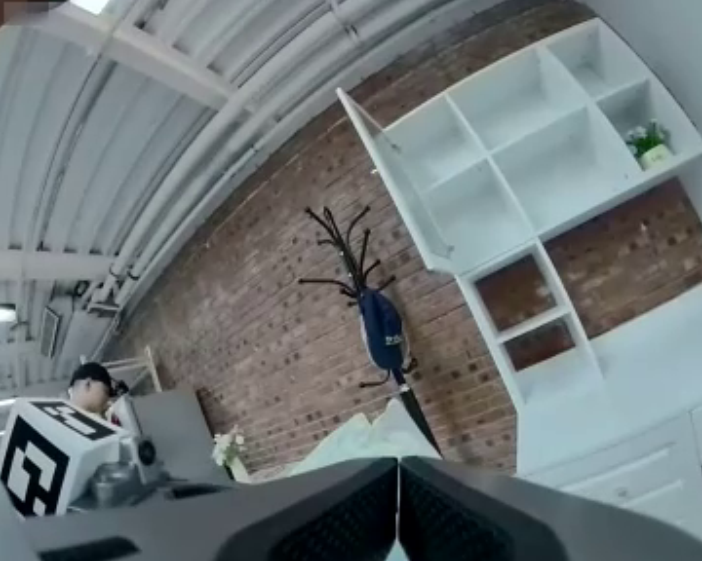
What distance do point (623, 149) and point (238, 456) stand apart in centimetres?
214.1

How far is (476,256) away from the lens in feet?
3.732

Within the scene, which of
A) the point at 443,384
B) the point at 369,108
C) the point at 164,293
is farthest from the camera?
the point at 164,293

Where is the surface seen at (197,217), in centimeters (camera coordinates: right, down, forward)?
(-115.5, -48.6, 216.4)

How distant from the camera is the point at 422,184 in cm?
125.5

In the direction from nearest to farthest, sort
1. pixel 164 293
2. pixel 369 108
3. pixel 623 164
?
pixel 623 164 → pixel 369 108 → pixel 164 293

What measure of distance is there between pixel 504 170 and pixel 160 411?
2513 mm

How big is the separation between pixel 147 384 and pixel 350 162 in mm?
2807

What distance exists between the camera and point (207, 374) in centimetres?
213.7

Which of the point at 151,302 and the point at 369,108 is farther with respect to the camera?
the point at 151,302

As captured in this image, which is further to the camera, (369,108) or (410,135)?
(369,108)

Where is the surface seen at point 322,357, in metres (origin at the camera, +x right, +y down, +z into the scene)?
(-0.161, 0.418, 1.589)

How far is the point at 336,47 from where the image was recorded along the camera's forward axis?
4.336 feet

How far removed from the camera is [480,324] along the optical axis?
2.956ft

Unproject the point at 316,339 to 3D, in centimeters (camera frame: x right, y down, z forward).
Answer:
(-19.2, 32.4, 161.4)

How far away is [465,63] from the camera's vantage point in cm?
128.1

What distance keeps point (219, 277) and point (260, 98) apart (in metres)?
1.193

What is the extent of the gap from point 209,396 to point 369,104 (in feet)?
7.485

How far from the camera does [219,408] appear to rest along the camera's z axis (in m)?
2.067

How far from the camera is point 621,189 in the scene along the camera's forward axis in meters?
0.681

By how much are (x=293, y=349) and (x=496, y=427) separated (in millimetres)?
1169

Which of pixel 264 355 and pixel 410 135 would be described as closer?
pixel 410 135

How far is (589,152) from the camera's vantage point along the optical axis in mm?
877
